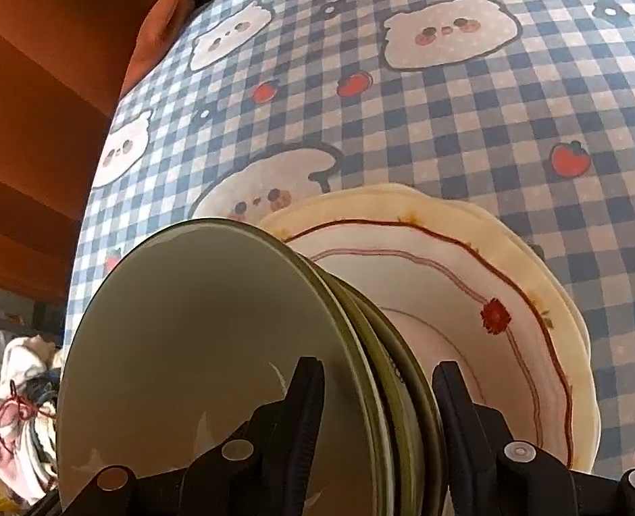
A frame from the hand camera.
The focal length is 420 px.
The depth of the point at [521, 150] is twenty centimetres.
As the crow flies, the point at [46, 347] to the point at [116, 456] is ninety centimetres.
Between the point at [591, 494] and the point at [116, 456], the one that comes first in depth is the point at [591, 494].
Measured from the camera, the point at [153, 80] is forty-one centimetres away.
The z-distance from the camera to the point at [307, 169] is twenty-six centimetres.
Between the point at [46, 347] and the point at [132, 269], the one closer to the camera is the point at [132, 269].
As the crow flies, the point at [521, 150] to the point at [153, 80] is thirty-nine centimetres.
